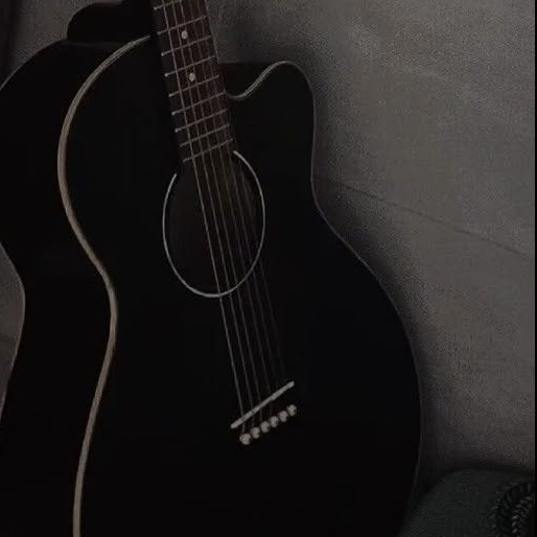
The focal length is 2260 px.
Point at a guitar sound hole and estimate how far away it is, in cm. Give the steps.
Pixel: (213, 225)
Edges: (208, 297), (218, 158)
Size in pixels = sqrt((218 - 208)^2 + (297 - 158)^2) = 139 px
True size ≈ 9.7 cm
Depth = focal length * true size / size in pixels = 2260 * 9.7 / 139 = 157.7 cm
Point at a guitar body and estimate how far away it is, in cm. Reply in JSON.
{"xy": [160, 388], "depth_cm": 156.7}
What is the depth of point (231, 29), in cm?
169.6
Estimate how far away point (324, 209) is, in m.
1.663
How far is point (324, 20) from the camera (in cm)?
161.3
